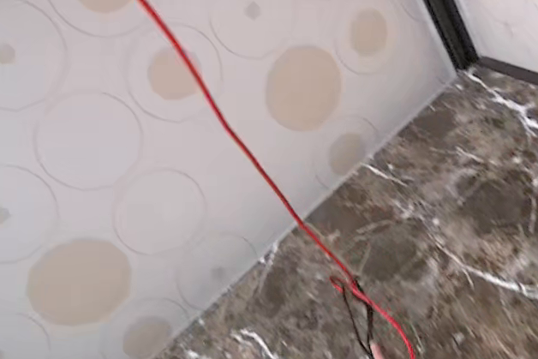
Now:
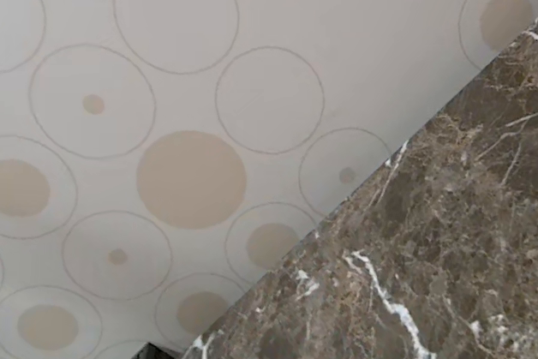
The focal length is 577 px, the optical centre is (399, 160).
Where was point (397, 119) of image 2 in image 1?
[263, 227]
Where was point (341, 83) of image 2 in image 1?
[220, 198]
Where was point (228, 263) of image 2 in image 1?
[103, 356]
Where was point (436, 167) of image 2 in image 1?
[306, 262]
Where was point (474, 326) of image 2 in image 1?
out of view
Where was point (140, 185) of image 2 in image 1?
[30, 287]
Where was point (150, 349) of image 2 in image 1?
out of view
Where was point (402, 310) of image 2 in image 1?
out of view
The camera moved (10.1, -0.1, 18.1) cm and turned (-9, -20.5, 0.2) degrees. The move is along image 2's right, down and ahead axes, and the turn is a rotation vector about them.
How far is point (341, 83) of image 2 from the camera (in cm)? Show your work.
In image 1: (220, 198)
Lens distortion: small
Without the rotation = (220, 198) rotated by (9, 20.5, -0.2) degrees = (432, 107)
Disparity in x = 432 − 341 = 91 px
Pixels from centre = 432 − 399 = 33 px
Depth = (focal length × move right − pixels from centre × move ahead) / disparity = (577 × 10.1 − 33 × 18.1) / 91 = (5827.7 − 597.3) / 91 = 5230.4 / 91 = 57.5 cm
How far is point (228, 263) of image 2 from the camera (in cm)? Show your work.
In image 1: (103, 356)
Lens distortion: small, but non-square pixels can throw off triangulation
Estimated depth ≈ 63.2 cm
